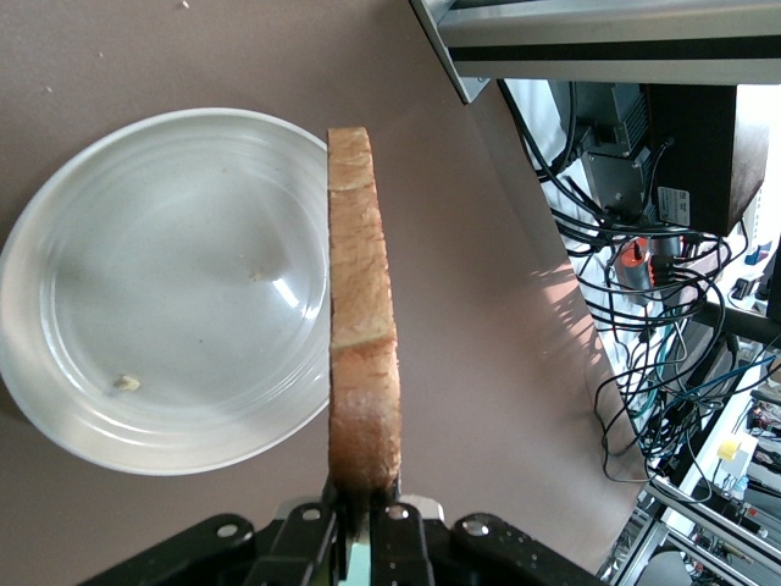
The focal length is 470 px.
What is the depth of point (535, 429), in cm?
61.4
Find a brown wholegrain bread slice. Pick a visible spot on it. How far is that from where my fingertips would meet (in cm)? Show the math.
Where the fingertips would meet: pixel (365, 477), depth ≈ 16.4 cm
Brown wholegrain bread slice: pixel (364, 414), depth ≈ 12.2 cm
Ahead = object depth - fingertip depth = 12.2 - 16.4 = -4.2 cm
Right of the fingertips ≈ 0.2 cm
Down from the fingertips ≈ -3.2 cm
Distance = √(ahead² + right² + down²) = √((-4.2)² + 0.2² + (-3.2)²) = 5.3 cm
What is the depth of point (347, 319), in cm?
13.3
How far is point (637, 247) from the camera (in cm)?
58.7
